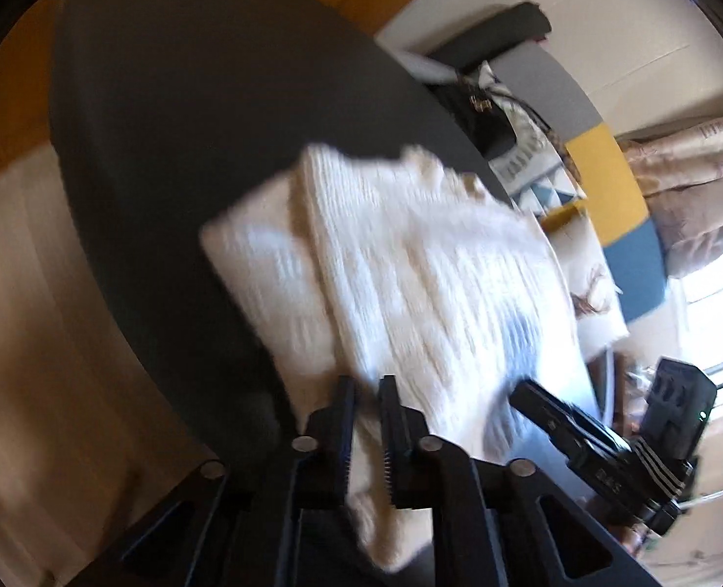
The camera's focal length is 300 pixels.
Which lies at the greater depth: the spot at [315, 373] or the spot at [505, 274]? Answer in a sentence.
=> I'd go with the spot at [505, 274].
Give me the depth of the spot at [494, 110]. No need to be exact. Answer in a sentence.
=> That's 662 millimetres.
What's the depth of the spot at [447, 259] in this frame? No need to be exact. Tell me briefly.
=> Roughly 189 millimetres from the viewpoint.
Please tell me the depth of the spot at [443, 153] as seen from the camera. No need to be exact. Tell me briefly.
=> Roughly 370 millimetres from the viewpoint.
Tell me how far into the scene the spot at [430, 373] sits, measured from the camera. No need to be exact. Tell me briefly.
=> Around 142 millimetres.
